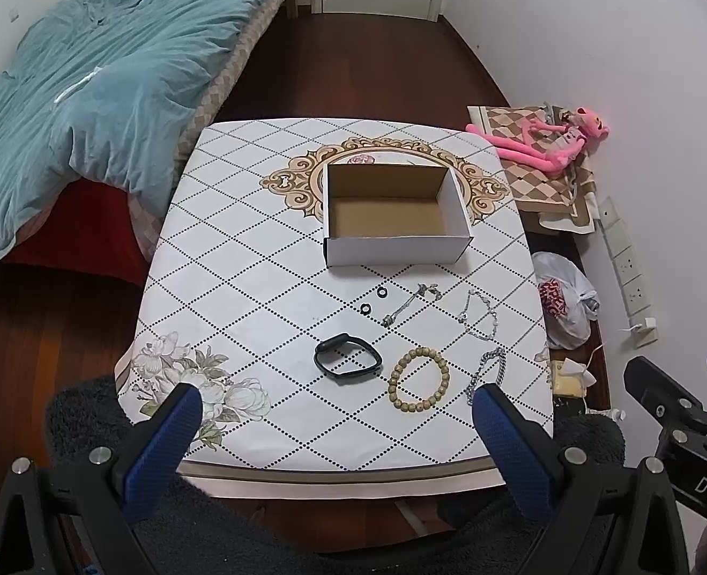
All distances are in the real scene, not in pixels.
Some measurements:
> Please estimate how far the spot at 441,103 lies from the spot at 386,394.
1421 mm
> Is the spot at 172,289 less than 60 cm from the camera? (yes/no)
yes
